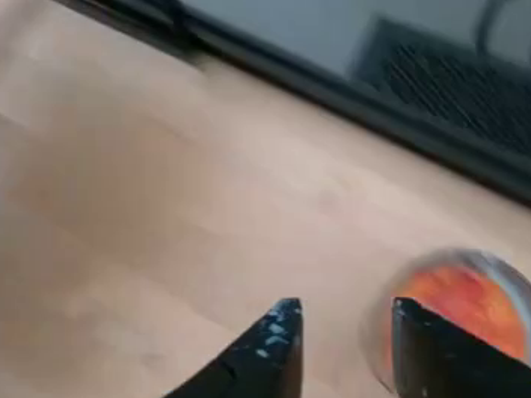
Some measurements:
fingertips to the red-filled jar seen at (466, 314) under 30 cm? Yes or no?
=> yes
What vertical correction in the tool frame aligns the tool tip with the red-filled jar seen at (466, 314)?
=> 5.7 cm down
